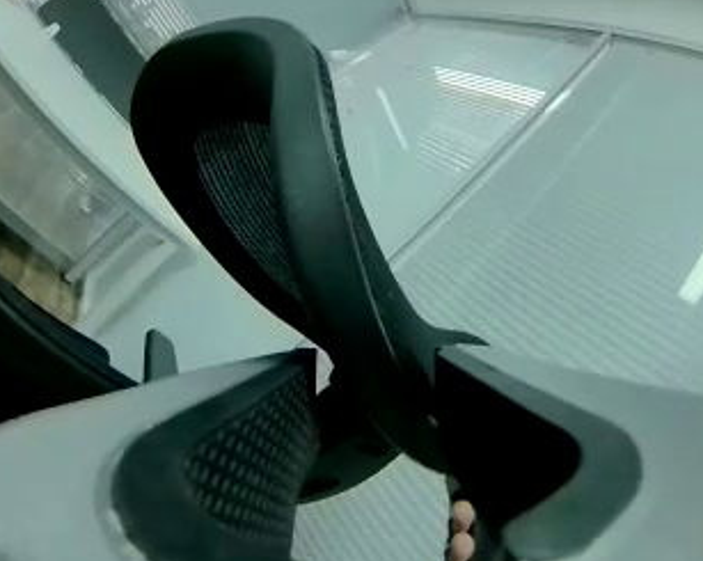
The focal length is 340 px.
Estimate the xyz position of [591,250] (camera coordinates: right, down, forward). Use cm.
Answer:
(54.0, -4.2, 68.1)

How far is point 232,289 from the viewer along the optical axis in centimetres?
110.9

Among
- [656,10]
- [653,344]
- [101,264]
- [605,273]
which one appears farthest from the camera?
[101,264]

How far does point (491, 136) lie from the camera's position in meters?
0.96

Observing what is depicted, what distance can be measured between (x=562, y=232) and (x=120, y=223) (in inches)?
73.65

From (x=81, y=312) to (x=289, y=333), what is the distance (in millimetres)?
1235

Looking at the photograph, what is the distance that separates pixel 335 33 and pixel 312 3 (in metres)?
0.21

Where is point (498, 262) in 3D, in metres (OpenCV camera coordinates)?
(0.343, -0.033, 0.778)

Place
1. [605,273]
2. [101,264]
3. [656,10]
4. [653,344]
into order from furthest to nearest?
[101,264], [656,10], [605,273], [653,344]

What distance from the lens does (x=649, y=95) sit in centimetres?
74.7

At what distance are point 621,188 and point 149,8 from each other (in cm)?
186.5

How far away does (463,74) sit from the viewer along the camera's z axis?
3.833 feet

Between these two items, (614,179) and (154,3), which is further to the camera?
(154,3)

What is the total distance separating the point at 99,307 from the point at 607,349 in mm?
1754

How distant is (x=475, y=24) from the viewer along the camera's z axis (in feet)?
4.41

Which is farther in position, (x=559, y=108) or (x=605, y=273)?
(x=559, y=108)

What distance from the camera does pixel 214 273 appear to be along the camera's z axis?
1187 millimetres

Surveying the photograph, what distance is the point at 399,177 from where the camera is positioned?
1043 millimetres

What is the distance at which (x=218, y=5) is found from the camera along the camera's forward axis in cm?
120.4

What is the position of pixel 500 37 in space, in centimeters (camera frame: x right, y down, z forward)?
(67.2, -106.2, 119.9)

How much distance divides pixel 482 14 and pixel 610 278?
1.52 meters

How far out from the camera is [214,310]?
1102mm

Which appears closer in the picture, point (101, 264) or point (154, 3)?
point (154, 3)
